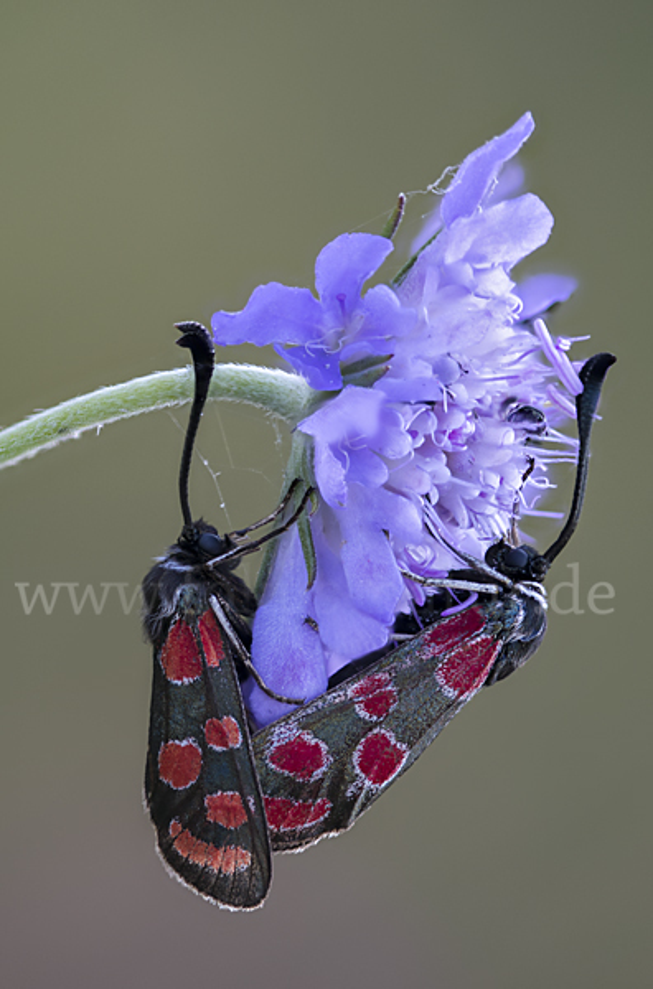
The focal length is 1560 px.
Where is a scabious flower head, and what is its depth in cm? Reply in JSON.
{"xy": [411, 416], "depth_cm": 6.6}
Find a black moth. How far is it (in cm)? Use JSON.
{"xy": [203, 694], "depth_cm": 6.7}
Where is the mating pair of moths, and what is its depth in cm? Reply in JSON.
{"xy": [322, 734], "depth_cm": 6.7}
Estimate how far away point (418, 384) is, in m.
0.064
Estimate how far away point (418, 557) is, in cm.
7.1
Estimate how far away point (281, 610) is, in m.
0.068
